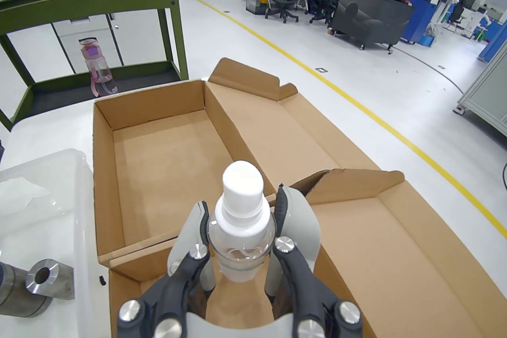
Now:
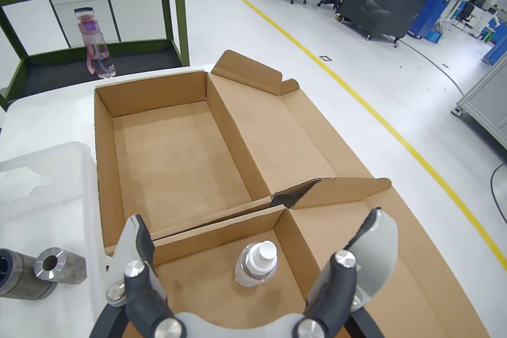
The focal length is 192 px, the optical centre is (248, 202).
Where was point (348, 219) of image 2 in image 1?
[362, 216]
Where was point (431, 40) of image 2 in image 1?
[424, 44]
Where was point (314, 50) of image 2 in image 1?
[310, 63]
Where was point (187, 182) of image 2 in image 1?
[188, 189]
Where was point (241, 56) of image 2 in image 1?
[237, 63]
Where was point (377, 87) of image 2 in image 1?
[375, 93]
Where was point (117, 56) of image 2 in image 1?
[120, 79]
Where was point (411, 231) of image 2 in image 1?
[432, 225]
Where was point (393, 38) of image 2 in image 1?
[386, 45]
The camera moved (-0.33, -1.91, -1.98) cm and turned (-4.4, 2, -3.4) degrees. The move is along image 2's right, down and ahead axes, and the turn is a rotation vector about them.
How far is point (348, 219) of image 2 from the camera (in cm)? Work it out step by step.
Match in image 1: (362, 216)
Lens distortion: small
Corrected for the turn = (362, 216) rotated by (4.4, -2, 3.4) degrees = (352, 207)
Parallax in y = 207 − 219 = -12 px
Pixels from centre = 207 − 202 = 5 px
Depth = (focal length × move down − pixels from centre × move ahead) / parallax = (192 × (-1.91) − 5 × (-1.98)) / (-12) = (-366.72 − (-9.9)) / (-12) = -356.82 / (-12) = 29.7 cm
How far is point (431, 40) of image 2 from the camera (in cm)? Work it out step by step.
Match in image 1: (424, 44)
Lens distortion: too large to triangulate
Depth ≈ 338.1 cm
